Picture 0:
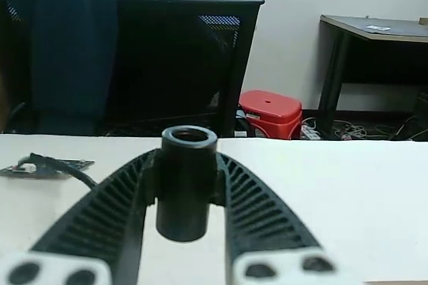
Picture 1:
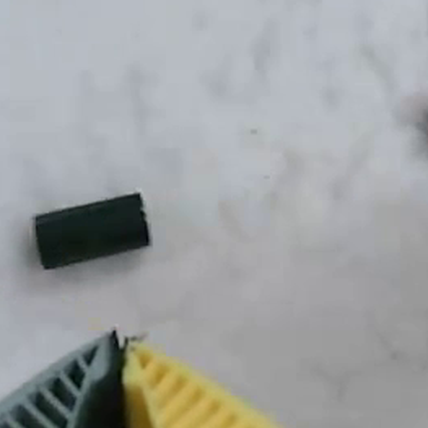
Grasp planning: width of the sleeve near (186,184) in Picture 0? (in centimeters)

Approx. 2.1 cm.

